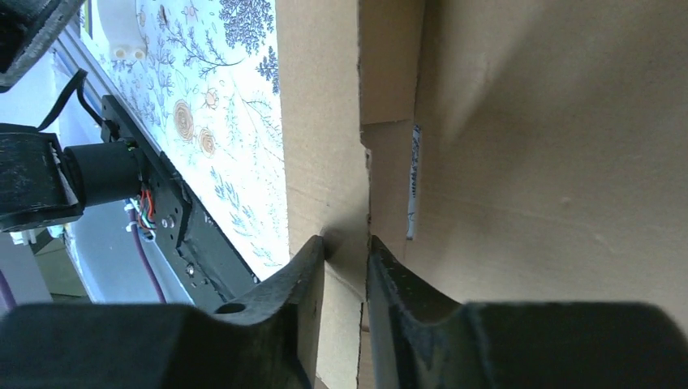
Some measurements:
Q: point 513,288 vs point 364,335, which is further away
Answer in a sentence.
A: Of point 513,288 and point 364,335, the more distant from the viewpoint is point 513,288.
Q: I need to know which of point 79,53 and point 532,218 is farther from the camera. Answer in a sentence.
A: Comparing point 532,218 and point 79,53, the more distant object is point 79,53.
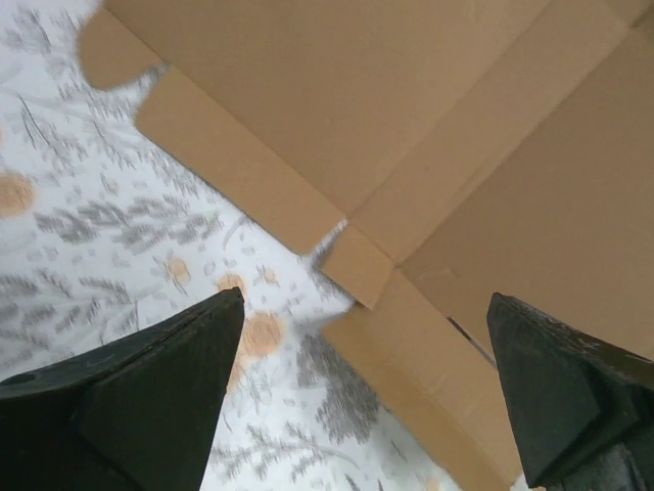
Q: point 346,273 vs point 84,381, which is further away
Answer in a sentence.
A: Of point 346,273 and point 84,381, the more distant from the viewpoint is point 346,273.
